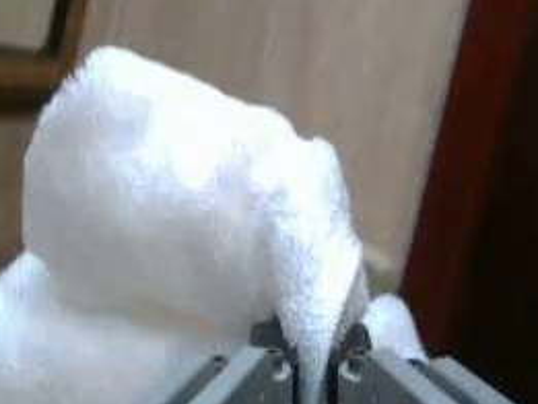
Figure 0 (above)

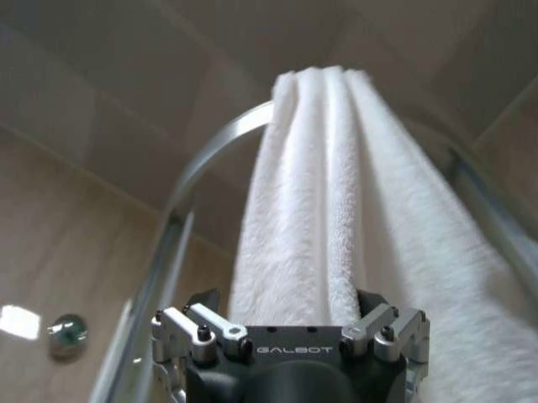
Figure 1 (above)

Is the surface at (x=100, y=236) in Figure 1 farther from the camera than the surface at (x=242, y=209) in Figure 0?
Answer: Yes
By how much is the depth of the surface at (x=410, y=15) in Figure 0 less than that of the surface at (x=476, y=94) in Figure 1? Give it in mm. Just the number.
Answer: 203
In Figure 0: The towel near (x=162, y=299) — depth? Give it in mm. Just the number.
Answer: 207
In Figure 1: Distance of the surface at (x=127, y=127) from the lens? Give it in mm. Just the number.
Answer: 960
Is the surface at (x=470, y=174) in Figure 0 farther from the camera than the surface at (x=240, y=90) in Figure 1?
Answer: No
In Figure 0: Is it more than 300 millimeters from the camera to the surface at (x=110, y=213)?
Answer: No
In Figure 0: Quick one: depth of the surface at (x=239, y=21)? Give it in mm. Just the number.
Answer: 755
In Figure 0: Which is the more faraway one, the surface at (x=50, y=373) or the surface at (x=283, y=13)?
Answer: surface at (x=283, y=13)
